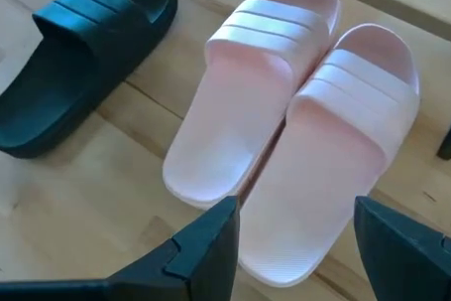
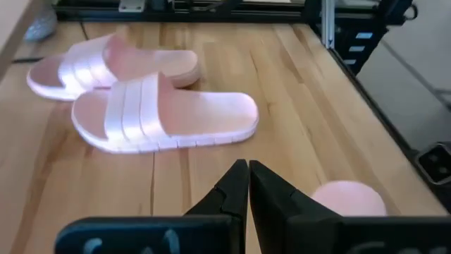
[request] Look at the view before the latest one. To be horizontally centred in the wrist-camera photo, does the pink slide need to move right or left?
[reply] left
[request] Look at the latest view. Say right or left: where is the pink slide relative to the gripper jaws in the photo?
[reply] left
